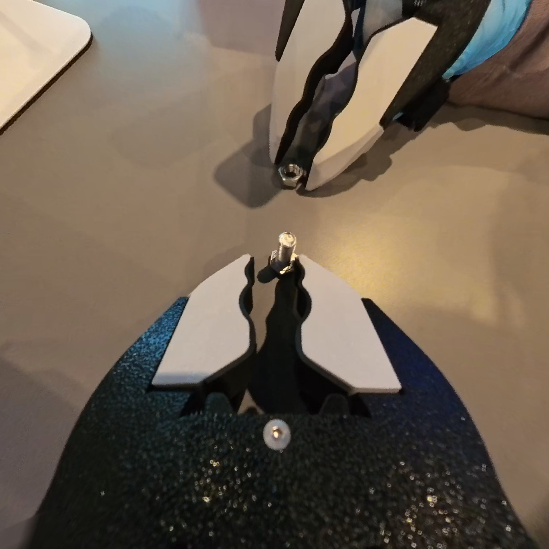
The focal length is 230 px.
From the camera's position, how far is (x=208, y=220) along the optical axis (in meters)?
0.162

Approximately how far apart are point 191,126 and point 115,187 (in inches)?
2.99

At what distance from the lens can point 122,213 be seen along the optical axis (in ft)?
0.533

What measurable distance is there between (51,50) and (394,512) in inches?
14.17

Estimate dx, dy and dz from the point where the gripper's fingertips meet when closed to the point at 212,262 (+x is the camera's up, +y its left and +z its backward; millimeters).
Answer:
(-1, 41, -9)

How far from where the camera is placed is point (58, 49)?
0.664 feet

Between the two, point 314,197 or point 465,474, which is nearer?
point 465,474

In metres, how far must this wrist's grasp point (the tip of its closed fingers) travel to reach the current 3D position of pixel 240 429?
0.103

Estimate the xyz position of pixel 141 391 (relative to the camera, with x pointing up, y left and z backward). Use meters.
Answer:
(-0.031, 0.035, -0.061)

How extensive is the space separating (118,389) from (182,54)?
10.80 inches

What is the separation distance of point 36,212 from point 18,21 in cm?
20.6

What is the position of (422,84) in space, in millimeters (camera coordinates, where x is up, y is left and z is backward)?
(94, -73, -113)

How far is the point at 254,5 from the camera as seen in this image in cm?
22.7

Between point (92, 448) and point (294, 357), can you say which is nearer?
point (92, 448)

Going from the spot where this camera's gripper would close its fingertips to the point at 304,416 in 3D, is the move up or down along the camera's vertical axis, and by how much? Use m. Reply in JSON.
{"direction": "down", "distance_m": 0.042}

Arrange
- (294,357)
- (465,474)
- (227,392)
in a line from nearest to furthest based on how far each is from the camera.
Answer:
1. (465,474)
2. (227,392)
3. (294,357)

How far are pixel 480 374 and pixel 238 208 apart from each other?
18.3 cm

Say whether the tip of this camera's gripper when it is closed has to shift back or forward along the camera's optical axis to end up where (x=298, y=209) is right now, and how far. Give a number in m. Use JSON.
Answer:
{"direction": "forward", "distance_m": 0.021}

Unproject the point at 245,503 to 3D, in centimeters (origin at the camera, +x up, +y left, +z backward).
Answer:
(-4.0, 0.5, -4.1)

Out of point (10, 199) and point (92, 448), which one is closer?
point (92, 448)

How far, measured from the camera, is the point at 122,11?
0.223 meters

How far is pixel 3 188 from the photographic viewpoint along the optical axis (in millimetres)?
167

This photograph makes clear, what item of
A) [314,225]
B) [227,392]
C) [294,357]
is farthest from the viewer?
[314,225]

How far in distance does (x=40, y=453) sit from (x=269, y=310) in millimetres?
142

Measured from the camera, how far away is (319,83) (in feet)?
0.639

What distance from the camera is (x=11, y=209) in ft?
0.532

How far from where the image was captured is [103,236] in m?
0.157
